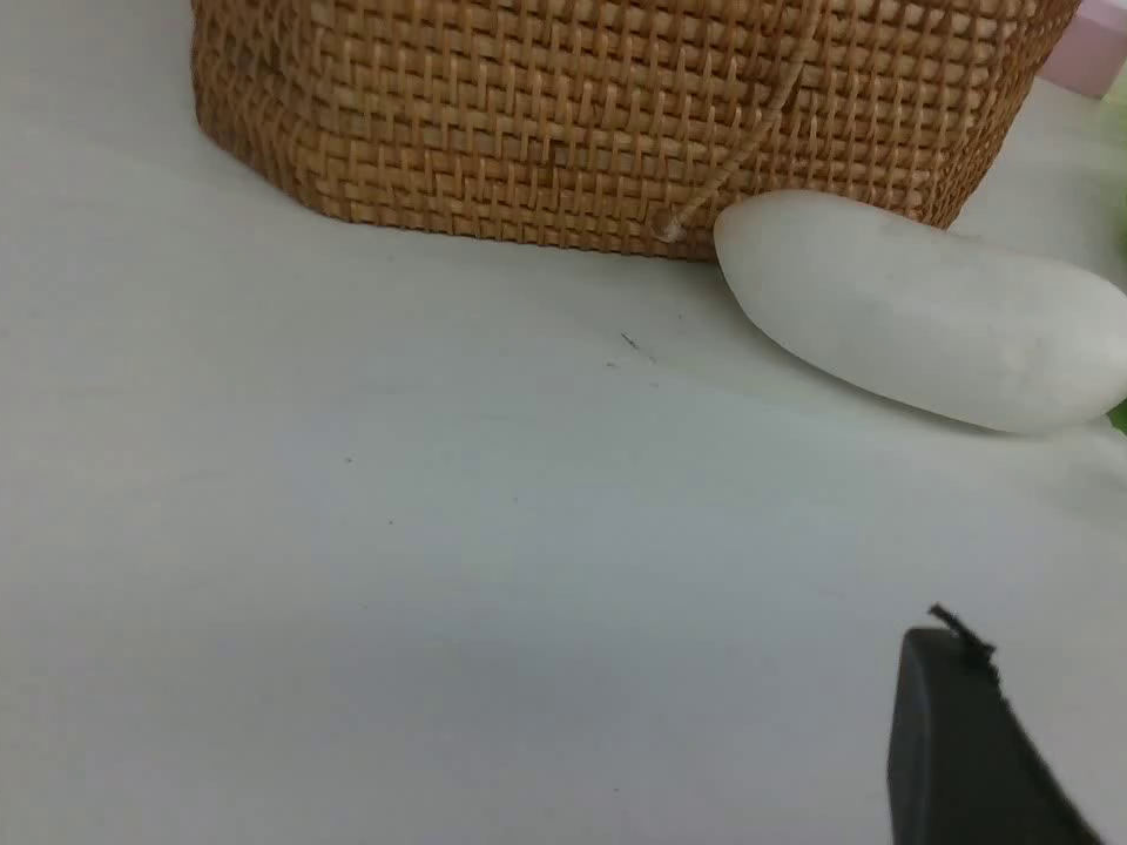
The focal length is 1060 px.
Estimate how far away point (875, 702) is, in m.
0.244
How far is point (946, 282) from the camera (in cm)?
29.2
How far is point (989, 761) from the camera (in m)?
0.084
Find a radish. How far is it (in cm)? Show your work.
Pixel: (931, 310)
Endpoints: (900, 402), (949, 233)
Apparent size = sqrt((949 - 900)**2 + (402 - 233)**2) = 176 px
Real size ~ 5.0 cm
Distance from the camera = focal length * real size / apparent size = 1060 * 5.0 / 176 = 30.1 cm
